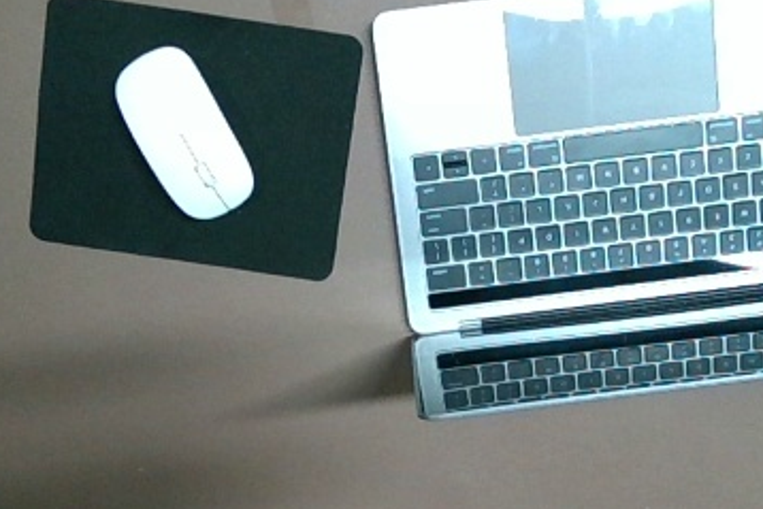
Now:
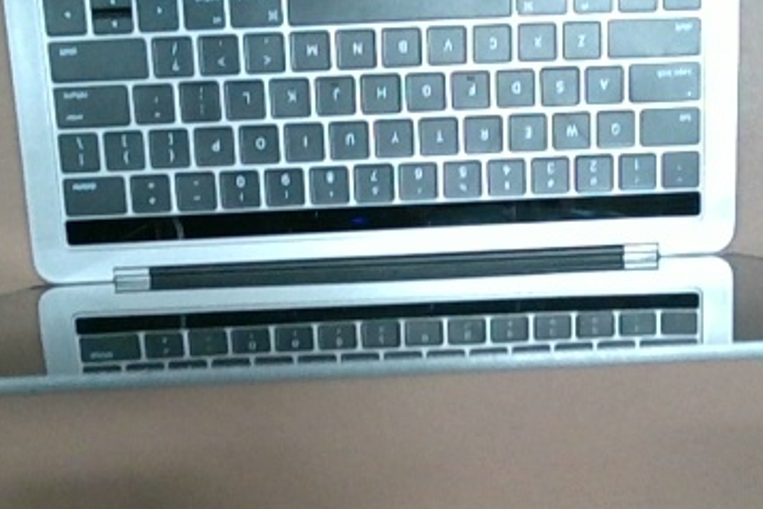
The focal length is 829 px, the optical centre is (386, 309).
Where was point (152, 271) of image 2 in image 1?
[483, 321]
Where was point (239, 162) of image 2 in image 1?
[536, 250]
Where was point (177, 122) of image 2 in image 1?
[497, 228]
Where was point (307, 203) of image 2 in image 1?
[579, 271]
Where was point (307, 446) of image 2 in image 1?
[580, 425]
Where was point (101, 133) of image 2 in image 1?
[449, 238]
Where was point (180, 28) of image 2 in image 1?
[497, 171]
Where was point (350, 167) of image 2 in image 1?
[605, 247]
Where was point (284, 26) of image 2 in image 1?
[562, 164]
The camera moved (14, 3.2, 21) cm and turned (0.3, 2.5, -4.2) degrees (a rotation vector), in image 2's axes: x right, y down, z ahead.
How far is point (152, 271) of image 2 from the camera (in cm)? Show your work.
Match in image 1: (483, 321)
Lens distortion: small
With the camera's turn undone = (483, 321) rotated by (-0.3, -2.5, 4.2) degrees = (445, 331)
Disparity in x = 445 - 152 = 293 px
Pixels from centre = 445 - 386 = 59 px
Depth = (focal length * move right - pixels from centre * move ahead) / disparity = (829 * 14 - 59 * 21) / 293 = (11606 - 1239) / 293 = 10367 / 293 = 35.4 cm
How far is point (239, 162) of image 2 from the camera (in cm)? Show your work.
Match in image 1: (536, 250)
Lens distortion: small
With the camera's turn undone = (536, 250) rotated by (-0.3, -2.5, 4.2) degrees = (503, 264)
Disparity in x = 503 - 239 = 264 px
Pixels from centre = 503 - 386 = 117 px
Depth = (focal length * move right - pixels from centre * move ahead) / disparity = (829 * 14 - 117 * 21) / 264 = (11606 - 2457) / 264 = 9149 / 264 = 34.7 cm
